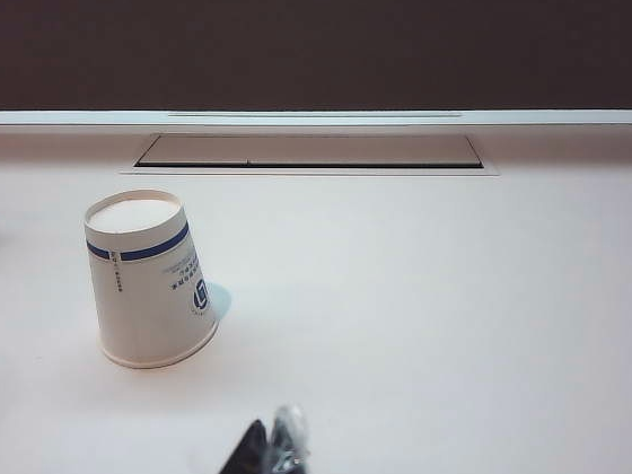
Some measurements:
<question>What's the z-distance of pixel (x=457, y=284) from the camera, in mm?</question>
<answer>370 mm.</answer>
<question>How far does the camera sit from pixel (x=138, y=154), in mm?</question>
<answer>589 mm.</answer>
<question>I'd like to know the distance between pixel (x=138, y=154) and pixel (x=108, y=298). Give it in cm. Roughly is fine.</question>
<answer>34 cm.</answer>
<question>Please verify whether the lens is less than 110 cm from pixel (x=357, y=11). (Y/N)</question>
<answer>Y.</answer>
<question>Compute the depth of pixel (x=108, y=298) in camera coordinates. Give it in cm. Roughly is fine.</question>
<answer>29 cm.</answer>
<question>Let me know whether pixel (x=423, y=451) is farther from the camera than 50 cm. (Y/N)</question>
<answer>N.</answer>
